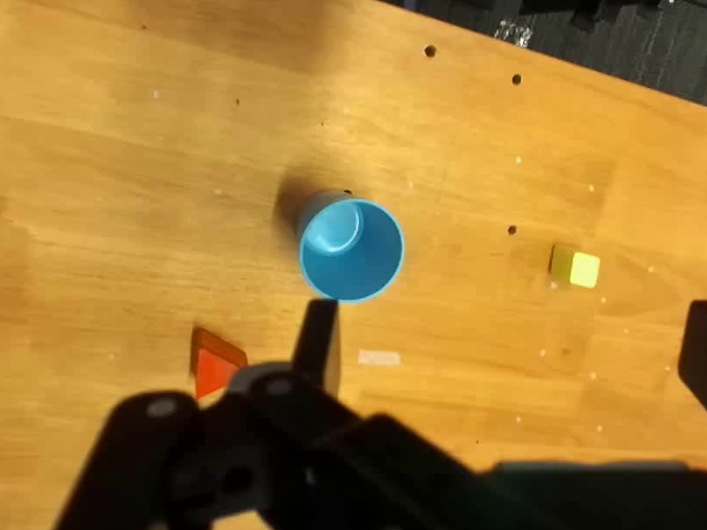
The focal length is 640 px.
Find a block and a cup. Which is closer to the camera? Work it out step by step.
Block: at (575, 266), depth ≈ 59.3 cm
Cup: at (351, 235), depth ≈ 53.7 cm
Compare the depths: 53.7 < 59.3
Answer: cup
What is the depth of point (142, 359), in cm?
52.2
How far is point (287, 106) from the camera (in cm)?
49.6
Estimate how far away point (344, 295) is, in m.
0.50
